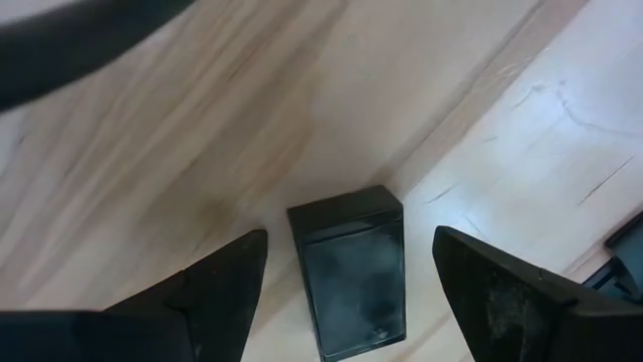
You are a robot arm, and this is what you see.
Looking at pixel <480, 324> and pixel <486, 178>, the one further back is pixel <486, 178>.
With pixel <56, 66> set to zero depth, pixel <621, 127> sits at 6.2 cm.
The distance between the lens and pixel <103, 16> is 7.6 cm.
The z-distance from the camera to pixel <198, 34> is 8.2 cm.
The camera is separated from pixel <206, 340> by 6.4 cm.
